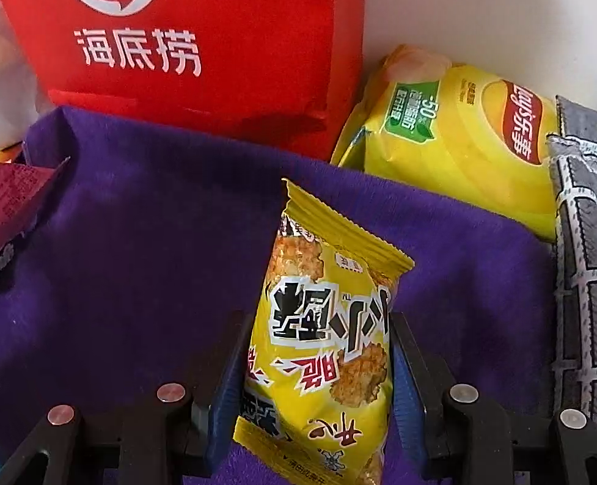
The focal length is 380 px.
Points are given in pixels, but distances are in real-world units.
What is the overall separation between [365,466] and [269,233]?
0.450 feet

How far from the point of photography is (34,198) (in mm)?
142

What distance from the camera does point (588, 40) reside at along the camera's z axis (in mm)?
173

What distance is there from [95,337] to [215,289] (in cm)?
7.4

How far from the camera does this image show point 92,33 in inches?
6.55

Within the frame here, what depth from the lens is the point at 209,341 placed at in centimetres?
17.7

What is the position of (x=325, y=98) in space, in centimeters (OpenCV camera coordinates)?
(1.3, -6.8, 16.7)

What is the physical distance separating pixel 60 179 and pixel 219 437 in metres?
0.235

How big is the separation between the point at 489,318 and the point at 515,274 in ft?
0.082

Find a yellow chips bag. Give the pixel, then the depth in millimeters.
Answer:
[456, 139], 190 millimeters

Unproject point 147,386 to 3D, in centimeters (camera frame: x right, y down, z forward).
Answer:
(-7.5, 7.1, 16.6)

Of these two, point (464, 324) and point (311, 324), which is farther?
point (464, 324)

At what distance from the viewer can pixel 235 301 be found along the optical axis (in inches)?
7.39

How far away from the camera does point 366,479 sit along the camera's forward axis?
88 millimetres

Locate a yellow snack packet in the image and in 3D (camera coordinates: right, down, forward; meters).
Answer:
(328,348), at (0.007, 0.026, 0.088)

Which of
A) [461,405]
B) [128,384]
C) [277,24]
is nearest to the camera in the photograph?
[461,405]

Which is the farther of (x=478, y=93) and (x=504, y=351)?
(x=478, y=93)

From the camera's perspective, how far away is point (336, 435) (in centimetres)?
8.6

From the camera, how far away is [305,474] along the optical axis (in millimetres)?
91
